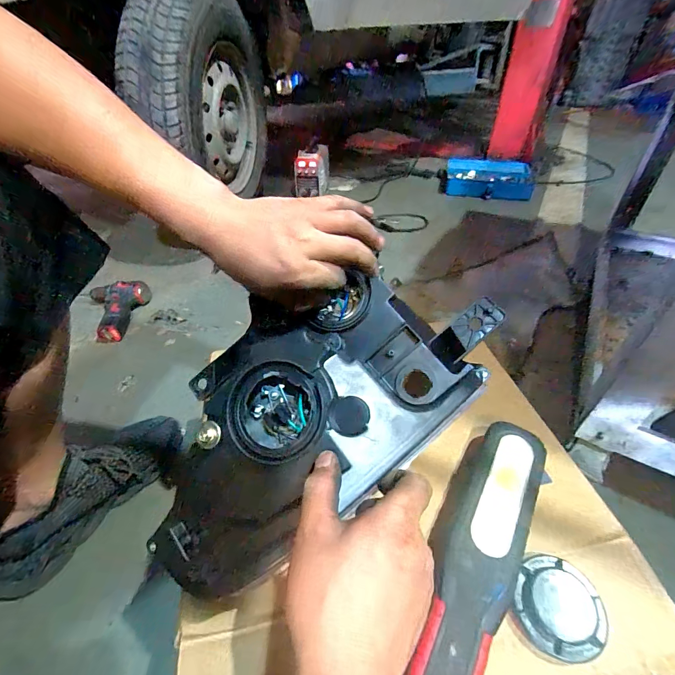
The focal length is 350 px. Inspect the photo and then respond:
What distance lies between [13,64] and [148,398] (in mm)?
596

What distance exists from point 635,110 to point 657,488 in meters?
2.46

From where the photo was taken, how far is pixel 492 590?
0.28 meters

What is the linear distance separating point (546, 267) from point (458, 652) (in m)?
1.00

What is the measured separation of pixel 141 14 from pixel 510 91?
4.971 feet

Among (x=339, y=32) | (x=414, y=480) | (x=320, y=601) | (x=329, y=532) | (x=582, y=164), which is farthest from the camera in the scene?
(x=582, y=164)

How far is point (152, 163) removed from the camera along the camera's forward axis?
268mm

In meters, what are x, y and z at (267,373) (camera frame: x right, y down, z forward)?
(-0.057, 0.029, 0.287)

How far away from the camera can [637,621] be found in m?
0.28

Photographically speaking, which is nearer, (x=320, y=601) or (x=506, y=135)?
(x=320, y=601)

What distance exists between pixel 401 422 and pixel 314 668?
165mm

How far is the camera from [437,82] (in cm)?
171.6

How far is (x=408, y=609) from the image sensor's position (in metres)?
0.19

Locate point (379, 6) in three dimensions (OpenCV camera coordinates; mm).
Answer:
(128, -1010, 1069)

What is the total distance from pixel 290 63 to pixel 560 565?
161.8 centimetres

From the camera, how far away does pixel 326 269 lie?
0.959 ft

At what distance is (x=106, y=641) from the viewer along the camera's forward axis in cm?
41.7

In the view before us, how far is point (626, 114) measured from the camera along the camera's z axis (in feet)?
6.78

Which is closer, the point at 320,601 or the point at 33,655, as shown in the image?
the point at 320,601

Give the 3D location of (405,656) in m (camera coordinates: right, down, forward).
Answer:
(0.035, 0.166, 0.181)

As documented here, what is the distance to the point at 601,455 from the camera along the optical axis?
0.47 m

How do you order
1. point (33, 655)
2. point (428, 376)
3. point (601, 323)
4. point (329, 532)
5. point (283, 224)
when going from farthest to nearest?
1. point (601, 323)
2. point (33, 655)
3. point (428, 376)
4. point (283, 224)
5. point (329, 532)

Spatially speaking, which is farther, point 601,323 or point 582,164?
point 582,164
